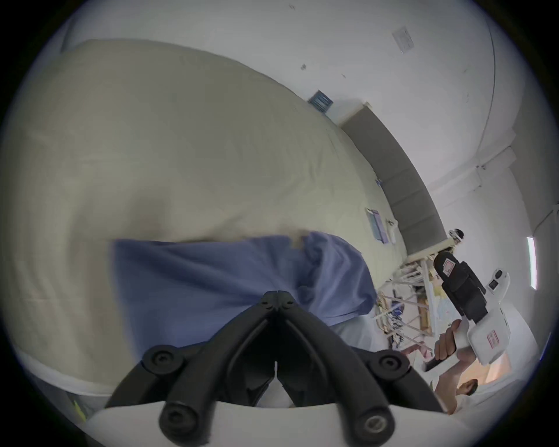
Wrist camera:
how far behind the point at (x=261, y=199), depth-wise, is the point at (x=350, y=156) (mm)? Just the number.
543
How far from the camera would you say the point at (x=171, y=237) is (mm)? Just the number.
157
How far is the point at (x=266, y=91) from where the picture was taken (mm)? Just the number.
518
